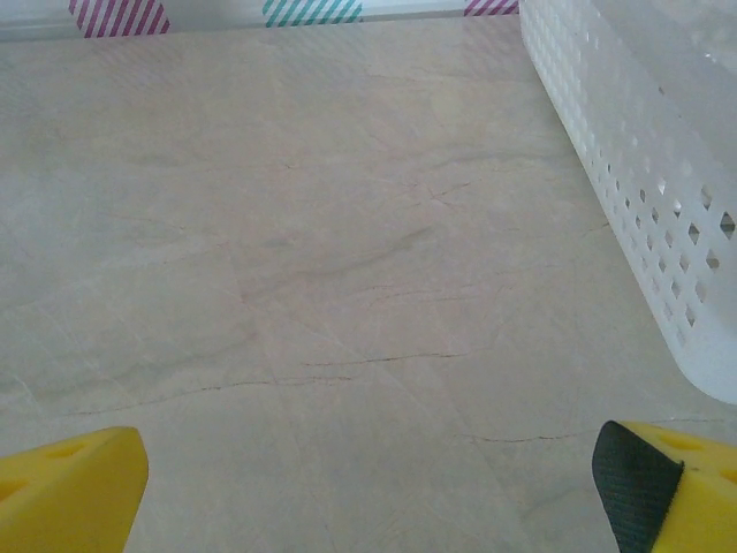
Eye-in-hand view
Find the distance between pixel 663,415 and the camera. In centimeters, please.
about 15.4 cm
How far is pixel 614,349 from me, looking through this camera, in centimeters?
about 17.1 cm
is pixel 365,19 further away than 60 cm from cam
no
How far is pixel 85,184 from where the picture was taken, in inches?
about 10.5 in
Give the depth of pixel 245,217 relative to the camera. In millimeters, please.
about 236 mm
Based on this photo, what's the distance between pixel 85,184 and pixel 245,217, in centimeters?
about 11.0 cm
